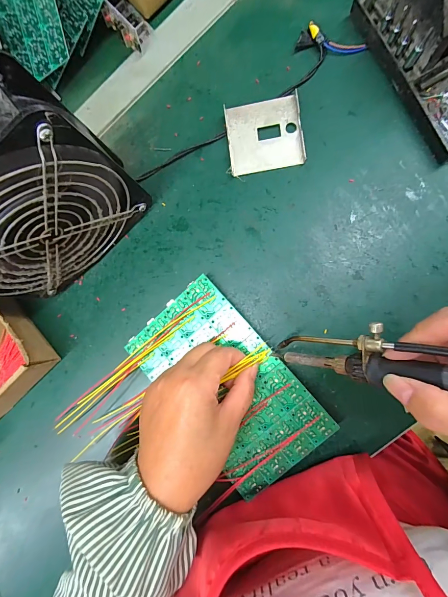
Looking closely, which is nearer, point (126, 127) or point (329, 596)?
point (329, 596)

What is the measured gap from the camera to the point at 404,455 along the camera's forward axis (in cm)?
32.5

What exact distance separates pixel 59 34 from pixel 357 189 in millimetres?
312

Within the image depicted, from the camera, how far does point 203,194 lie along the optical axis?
298mm

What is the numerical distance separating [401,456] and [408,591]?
0.554 feet

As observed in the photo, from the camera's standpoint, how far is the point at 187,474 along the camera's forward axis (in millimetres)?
195

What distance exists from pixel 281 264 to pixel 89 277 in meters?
0.196

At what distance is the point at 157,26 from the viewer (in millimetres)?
323

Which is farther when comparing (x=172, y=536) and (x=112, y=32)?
(x=112, y=32)

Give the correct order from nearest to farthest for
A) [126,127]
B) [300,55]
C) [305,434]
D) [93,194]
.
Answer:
[93,194], [305,434], [300,55], [126,127]

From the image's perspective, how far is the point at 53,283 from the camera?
0.951 feet

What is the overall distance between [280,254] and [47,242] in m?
0.196

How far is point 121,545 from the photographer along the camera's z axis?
184 millimetres

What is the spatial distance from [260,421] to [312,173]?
0.750 ft

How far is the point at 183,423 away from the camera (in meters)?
0.199

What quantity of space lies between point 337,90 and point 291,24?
0.082 meters

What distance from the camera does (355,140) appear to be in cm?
27.6

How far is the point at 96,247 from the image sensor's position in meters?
0.292

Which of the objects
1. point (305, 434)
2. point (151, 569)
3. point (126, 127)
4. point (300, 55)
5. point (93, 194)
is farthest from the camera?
point (126, 127)

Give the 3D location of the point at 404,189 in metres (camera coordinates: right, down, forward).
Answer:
(0.158, -0.096, 0.267)

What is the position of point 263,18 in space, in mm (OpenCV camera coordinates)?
(38, -275, 299)

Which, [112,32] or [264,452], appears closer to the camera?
[264,452]

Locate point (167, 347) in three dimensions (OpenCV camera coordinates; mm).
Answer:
(-52, 46, 283)
